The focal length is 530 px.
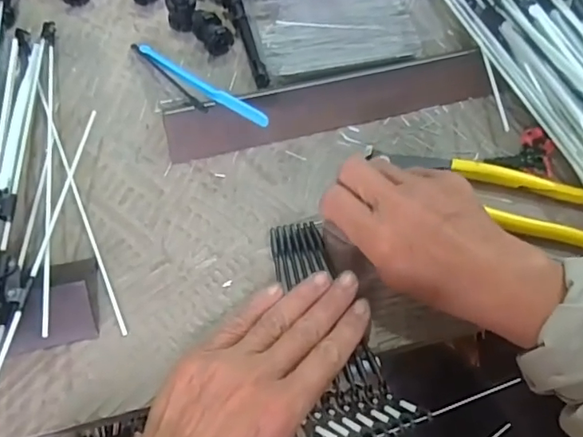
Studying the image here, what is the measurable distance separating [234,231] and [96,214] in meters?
0.091

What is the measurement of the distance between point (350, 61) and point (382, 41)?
3.7 centimetres

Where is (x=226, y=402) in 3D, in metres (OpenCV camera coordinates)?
(-0.032, 0.091, 0.269)

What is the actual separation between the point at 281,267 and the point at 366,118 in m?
0.138

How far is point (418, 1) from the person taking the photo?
1.508ft

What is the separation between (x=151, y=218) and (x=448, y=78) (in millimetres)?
251

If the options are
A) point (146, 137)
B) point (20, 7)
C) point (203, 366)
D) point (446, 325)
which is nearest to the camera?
point (203, 366)

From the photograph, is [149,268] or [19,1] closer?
[149,268]

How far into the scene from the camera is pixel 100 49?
0.426m

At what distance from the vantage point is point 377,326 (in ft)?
1.068

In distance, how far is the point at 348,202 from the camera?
30.8cm

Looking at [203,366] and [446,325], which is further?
[446,325]

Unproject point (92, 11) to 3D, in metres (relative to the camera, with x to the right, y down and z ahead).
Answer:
(-0.165, -0.172, 0.447)

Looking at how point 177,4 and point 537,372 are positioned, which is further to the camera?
point 177,4

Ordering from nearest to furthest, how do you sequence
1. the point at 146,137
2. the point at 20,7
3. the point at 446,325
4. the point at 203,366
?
the point at 203,366 → the point at 446,325 → the point at 146,137 → the point at 20,7

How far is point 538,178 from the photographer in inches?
14.46

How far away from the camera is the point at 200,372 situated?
0.918ft

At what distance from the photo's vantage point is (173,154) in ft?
1.230

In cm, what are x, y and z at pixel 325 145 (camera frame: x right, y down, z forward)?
(2.5, -5.3, 38.9)

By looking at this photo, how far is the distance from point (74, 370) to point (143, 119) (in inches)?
7.09

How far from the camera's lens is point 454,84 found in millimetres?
418

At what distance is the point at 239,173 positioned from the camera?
14.67 inches

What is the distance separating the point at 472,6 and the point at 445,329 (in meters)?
0.263
